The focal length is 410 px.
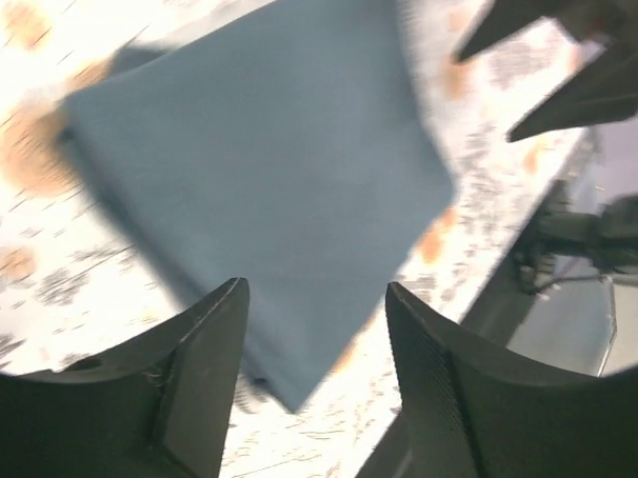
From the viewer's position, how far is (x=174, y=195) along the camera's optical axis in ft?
0.649

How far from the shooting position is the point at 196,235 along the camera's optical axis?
0.208m

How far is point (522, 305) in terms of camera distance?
22.94 inches

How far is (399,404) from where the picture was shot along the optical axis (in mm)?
392

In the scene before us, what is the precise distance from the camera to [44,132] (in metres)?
0.182

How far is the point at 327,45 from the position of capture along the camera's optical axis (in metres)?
0.256

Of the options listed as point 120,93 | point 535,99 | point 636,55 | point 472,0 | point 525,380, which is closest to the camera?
point 525,380

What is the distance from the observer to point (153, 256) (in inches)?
8.60

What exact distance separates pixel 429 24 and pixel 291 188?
0.239m

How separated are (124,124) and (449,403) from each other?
17.0 centimetres

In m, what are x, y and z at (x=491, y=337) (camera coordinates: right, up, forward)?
(0.217, -0.124, 0.520)

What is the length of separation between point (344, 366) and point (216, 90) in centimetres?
23.1

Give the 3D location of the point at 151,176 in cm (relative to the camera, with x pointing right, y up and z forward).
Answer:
(-7.8, 2.9, 19.0)

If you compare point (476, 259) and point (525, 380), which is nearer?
point (525, 380)

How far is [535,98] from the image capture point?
1.799 ft

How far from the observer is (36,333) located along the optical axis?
0.612ft

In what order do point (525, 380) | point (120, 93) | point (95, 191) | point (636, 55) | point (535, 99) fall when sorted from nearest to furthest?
point (525, 380)
point (120, 93)
point (95, 191)
point (636, 55)
point (535, 99)

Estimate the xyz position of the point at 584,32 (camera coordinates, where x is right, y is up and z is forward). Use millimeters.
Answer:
(192, 150, 296)

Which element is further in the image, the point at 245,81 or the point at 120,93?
the point at 245,81

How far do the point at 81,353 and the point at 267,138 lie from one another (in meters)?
0.145

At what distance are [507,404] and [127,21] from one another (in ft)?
0.751

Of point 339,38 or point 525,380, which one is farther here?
point 339,38

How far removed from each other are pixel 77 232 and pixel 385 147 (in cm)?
20.6
